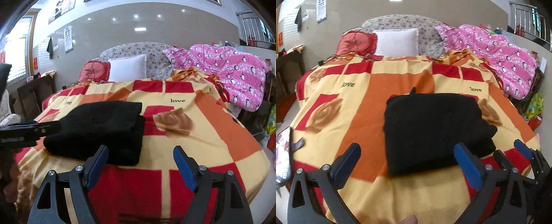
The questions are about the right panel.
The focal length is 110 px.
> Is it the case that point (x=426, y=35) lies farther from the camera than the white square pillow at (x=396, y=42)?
yes
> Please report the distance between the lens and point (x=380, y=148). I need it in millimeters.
The camera is 177 millimeters from point (x=380, y=148).
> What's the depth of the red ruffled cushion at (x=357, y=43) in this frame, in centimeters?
About 72.3 centimeters from the camera.
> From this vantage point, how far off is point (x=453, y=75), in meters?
Roughly 0.411 meters.
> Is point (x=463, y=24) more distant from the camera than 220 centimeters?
no
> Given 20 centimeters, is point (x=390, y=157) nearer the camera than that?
yes
